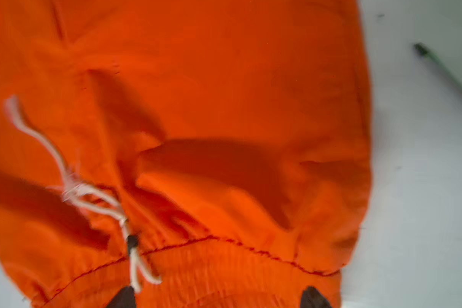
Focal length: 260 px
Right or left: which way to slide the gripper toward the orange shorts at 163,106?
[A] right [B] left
B
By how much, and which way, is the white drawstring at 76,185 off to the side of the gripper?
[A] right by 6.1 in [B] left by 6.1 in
B
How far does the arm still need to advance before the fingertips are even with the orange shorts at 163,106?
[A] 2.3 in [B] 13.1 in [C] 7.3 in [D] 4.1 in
C
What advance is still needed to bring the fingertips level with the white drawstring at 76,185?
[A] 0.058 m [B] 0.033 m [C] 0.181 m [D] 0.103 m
C
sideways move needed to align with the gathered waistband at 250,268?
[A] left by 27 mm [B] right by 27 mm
B
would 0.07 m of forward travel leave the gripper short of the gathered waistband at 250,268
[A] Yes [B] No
A
